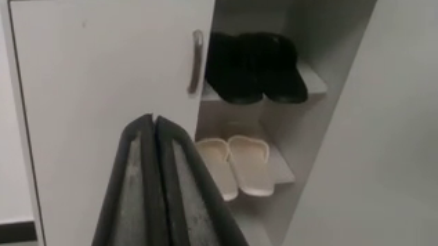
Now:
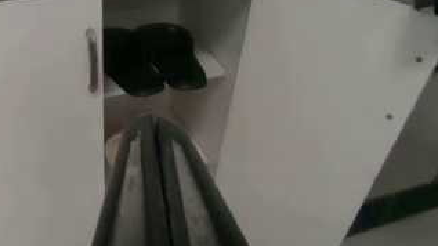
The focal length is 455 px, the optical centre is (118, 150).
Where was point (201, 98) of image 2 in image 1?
[296, 113]
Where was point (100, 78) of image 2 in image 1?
[200, 80]
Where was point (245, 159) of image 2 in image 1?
[338, 182]
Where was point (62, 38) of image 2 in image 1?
[170, 37]
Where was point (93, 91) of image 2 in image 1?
[191, 93]
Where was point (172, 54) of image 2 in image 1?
[273, 65]
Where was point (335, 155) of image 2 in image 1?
out of view
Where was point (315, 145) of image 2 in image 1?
[422, 178]
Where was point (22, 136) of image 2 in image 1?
[116, 128]
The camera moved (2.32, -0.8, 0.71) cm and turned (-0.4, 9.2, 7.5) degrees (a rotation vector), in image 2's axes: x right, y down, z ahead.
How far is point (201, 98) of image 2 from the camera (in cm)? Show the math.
In image 1: (296, 113)
Lens distortion: small
Corrected for the turn = (296, 113) rotated by (0.4, -9.2, -7.5) degrees = (210, 94)
Shift in x = 210 - 201 = 9 px, too small to triangulate
Estimated depth ≈ 88.1 cm
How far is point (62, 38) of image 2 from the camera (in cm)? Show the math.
In image 1: (170, 37)
Lens distortion: small
Corrected for the turn = (170, 37) rotated by (0.4, -9.2, -7.5) degrees = (82, 33)
Shift in x = 82 - 62 = 20 px
Pixels from centre = 82 - 118 = -36 px
Depth = (focal length * move right - pixels from centre * move ahead) / shift = (455 * 2.32 - (-36) * 0.71) / 20 = (1055.6 - (-25.56)) / 20 = 1081.16 / 20 = 54.1 cm
